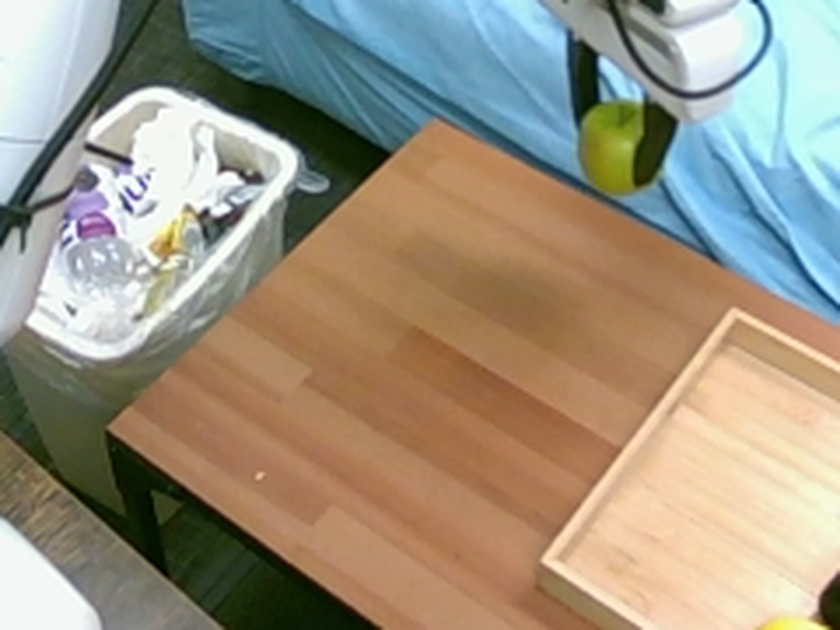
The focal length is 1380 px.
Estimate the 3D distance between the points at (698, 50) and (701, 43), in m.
0.005
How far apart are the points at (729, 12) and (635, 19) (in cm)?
7.2
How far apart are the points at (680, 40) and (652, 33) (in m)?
0.05
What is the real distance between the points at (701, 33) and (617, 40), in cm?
9.4
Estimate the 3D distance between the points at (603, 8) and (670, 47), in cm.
7.5
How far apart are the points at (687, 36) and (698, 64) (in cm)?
2.0
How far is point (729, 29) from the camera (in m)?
0.90
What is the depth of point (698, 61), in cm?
89.8
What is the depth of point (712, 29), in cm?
89.8
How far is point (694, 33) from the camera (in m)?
0.90
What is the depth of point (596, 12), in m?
1.00
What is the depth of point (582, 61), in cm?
105.4
